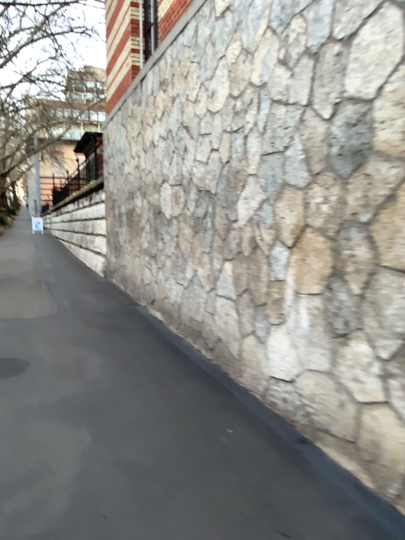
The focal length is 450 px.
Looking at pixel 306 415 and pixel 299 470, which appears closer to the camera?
pixel 299 470

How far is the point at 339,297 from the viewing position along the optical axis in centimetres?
269

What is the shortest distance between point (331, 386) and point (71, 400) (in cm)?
215

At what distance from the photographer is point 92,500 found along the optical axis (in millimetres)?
2422

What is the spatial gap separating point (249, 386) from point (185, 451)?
1.15 meters

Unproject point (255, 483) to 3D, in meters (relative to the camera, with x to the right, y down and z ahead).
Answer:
(0.30, 1.24, 2.53)

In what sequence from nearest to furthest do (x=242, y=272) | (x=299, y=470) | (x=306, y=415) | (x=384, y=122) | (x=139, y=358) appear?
1. (x=384, y=122)
2. (x=299, y=470)
3. (x=306, y=415)
4. (x=242, y=272)
5. (x=139, y=358)

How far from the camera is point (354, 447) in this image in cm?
259

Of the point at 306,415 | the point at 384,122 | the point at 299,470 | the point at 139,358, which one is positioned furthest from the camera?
the point at 139,358

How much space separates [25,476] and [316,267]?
2.21 m

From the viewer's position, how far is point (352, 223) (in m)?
2.54

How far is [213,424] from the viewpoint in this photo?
10.7ft

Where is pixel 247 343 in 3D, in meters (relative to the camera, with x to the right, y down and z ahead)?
(0.40, 0.70, 3.91)

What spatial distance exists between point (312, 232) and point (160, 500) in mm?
1839

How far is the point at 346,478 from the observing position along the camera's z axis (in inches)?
100

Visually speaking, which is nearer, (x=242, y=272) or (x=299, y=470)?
(x=299, y=470)

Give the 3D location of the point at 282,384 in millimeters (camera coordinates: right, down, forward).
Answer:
(611, 903, 3355)

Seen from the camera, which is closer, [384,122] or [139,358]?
[384,122]

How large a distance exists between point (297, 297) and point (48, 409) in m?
2.16

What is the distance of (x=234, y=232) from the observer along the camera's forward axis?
399cm

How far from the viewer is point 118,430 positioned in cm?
320

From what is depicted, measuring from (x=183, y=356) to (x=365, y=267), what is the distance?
2798 millimetres

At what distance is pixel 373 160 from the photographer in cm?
238
